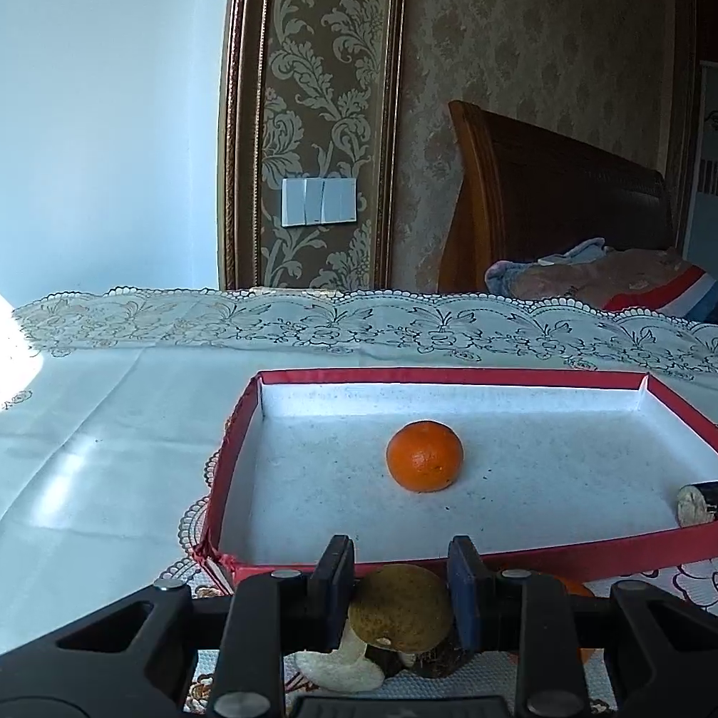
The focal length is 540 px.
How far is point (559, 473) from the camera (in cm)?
33.3
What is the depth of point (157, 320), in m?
0.555
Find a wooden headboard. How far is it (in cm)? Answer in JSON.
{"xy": [549, 196], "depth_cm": 143.9}
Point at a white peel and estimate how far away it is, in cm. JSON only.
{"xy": [342, 667], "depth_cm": 17.3}
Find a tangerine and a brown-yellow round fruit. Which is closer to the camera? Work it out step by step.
Tangerine: at (424, 456), depth ≈ 29.2 cm
Brown-yellow round fruit: at (403, 606), depth ≈ 13.4 cm
Compare the depths: 13.4 < 29.2
Closer: brown-yellow round fruit
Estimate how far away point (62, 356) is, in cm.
44.6
